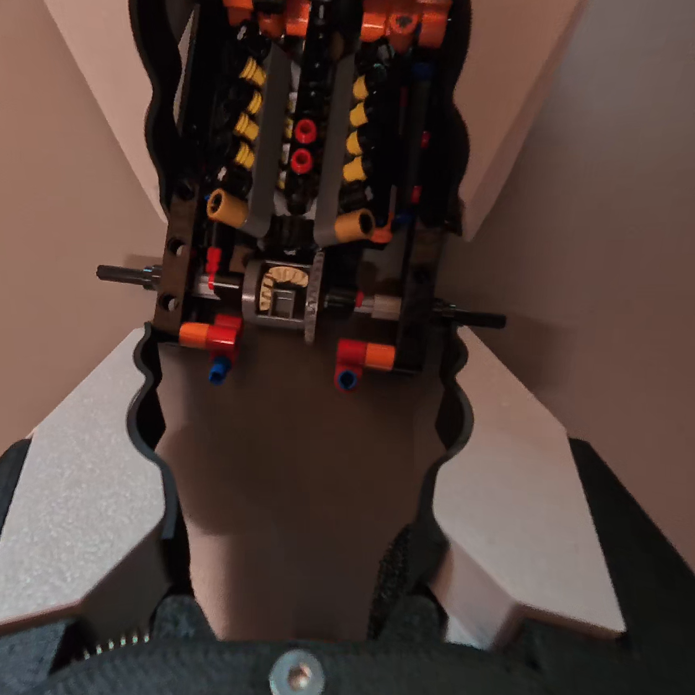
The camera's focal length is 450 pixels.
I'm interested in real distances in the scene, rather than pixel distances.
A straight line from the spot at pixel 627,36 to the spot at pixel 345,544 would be 20cm long.
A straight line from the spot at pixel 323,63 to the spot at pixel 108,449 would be 11cm long.
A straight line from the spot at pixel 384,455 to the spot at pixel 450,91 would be 10cm long.
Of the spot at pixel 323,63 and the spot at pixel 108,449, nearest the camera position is the spot at pixel 108,449.
